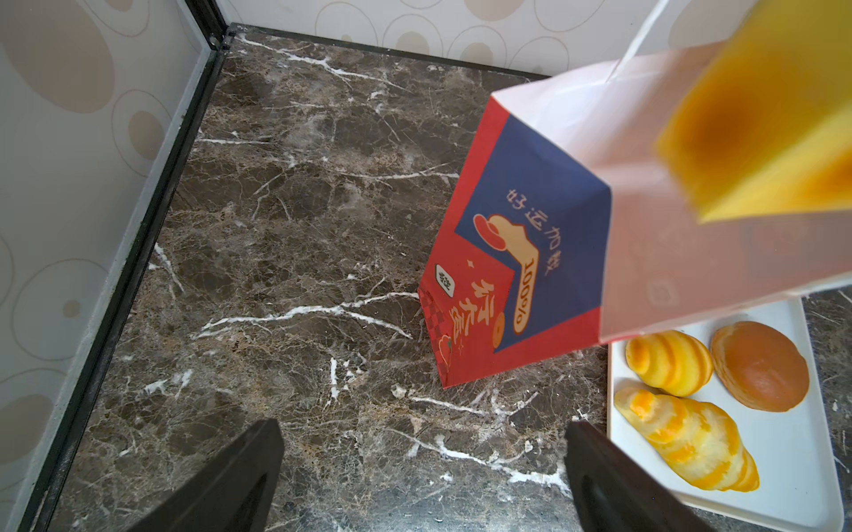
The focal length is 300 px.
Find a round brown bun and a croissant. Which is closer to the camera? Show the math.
Round brown bun: pixel (759, 362), depth ≈ 34.2 cm
Croissant: pixel (690, 431), depth ≈ 30.7 cm
Depths: 30.7 < 34.2
Closer to the camera: croissant
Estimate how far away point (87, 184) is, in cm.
33.3
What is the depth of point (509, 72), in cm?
50.1
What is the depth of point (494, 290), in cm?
15.8
